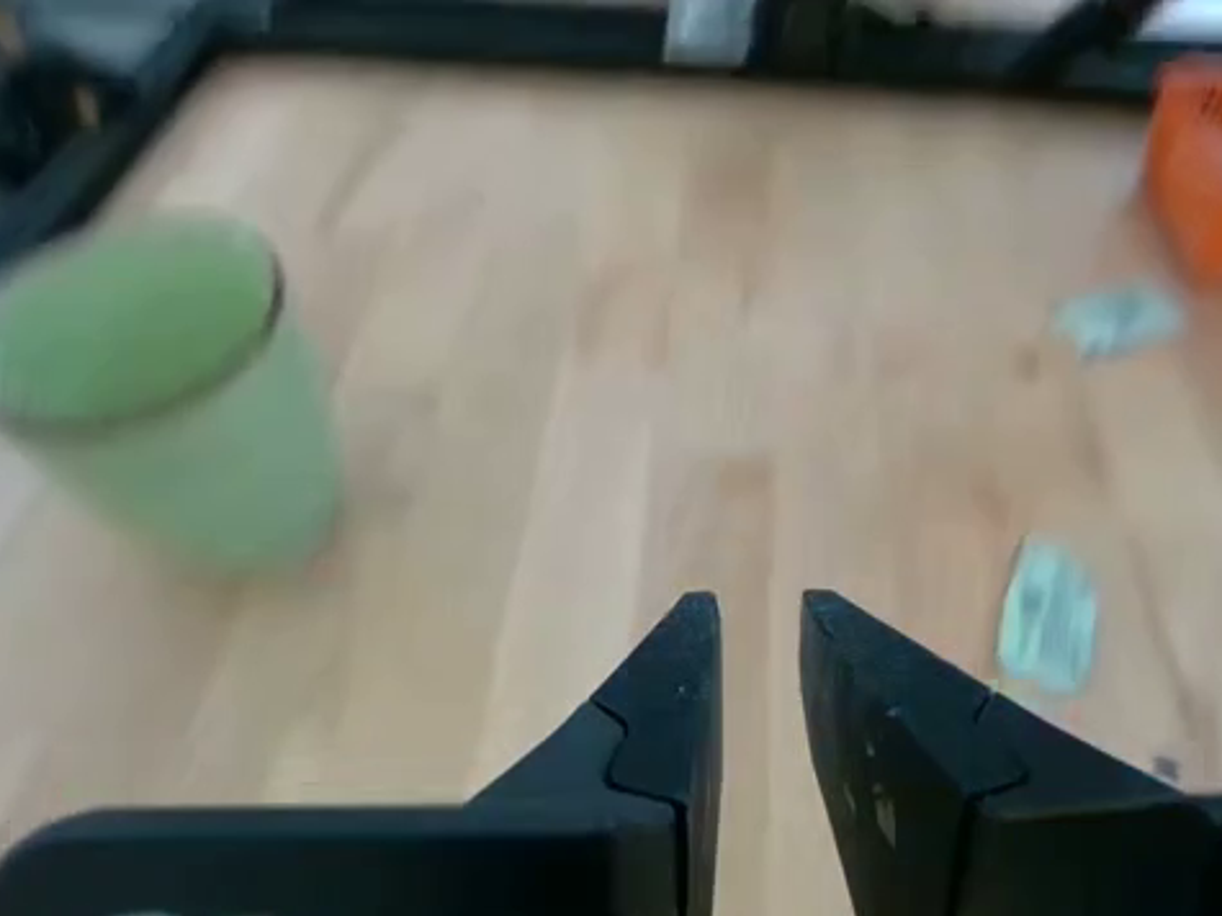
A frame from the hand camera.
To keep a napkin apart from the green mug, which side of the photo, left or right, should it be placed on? Right
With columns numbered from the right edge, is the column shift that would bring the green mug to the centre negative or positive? Negative
